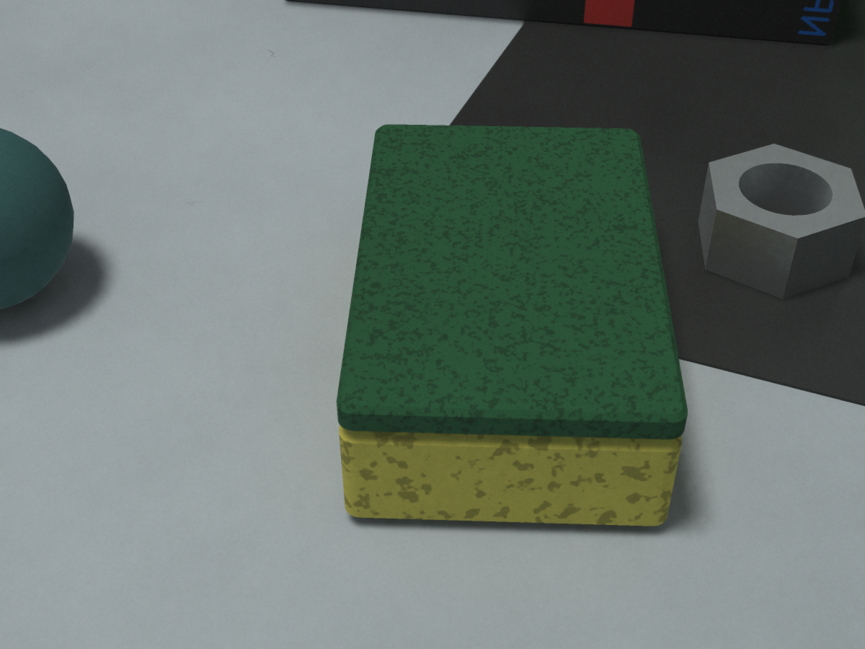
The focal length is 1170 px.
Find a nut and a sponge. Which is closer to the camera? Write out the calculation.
Nut: at (778, 239), depth ≈ 25.0 cm
Sponge: at (509, 332), depth ≈ 20.6 cm
Compare the depths: 20.6 < 25.0
Answer: sponge
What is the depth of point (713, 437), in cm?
22.8
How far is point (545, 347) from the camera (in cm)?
20.3
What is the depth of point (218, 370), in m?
0.243
